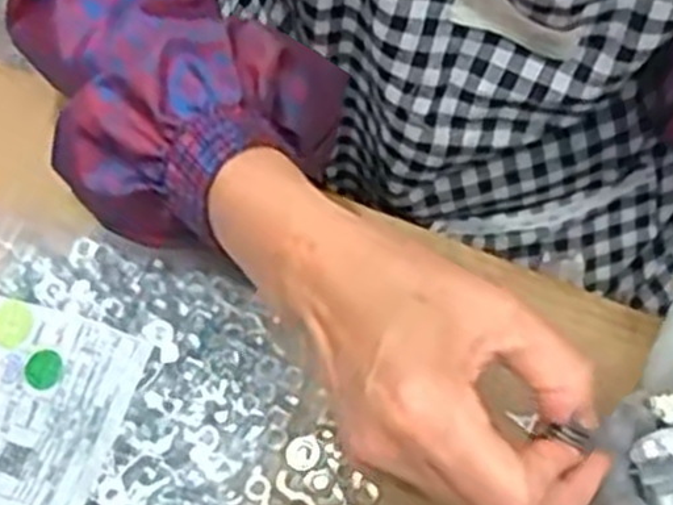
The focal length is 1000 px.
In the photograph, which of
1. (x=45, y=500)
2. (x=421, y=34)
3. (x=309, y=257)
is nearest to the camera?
(x=309, y=257)

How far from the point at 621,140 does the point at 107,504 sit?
348mm

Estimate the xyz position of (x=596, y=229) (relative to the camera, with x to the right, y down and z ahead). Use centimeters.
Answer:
(15.9, -1.3, 62.7)

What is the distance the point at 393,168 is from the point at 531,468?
0.279 meters

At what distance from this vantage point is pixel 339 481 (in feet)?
1.485

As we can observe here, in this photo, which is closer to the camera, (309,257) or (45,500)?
(309,257)

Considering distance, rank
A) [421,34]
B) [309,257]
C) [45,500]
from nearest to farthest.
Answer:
[309,257] < [45,500] < [421,34]

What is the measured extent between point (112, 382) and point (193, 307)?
5.8cm

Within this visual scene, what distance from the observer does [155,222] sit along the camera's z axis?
422mm

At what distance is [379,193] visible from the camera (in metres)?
0.596

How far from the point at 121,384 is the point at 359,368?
0.172m

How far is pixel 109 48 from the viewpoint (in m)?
0.409

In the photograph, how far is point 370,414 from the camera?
315 millimetres

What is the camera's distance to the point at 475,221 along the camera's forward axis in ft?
2.035

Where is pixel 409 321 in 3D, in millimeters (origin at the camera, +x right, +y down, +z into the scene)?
(23, 23, 323)

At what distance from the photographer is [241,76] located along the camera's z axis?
15.58 inches

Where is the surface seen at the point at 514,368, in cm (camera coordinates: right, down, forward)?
(5.9, 4.0, 33.5)

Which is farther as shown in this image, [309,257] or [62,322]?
[62,322]

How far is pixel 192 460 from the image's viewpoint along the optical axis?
452 millimetres

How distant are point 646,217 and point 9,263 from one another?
0.373m

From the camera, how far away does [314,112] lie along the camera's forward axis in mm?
428

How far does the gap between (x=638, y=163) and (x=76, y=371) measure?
34.9 cm
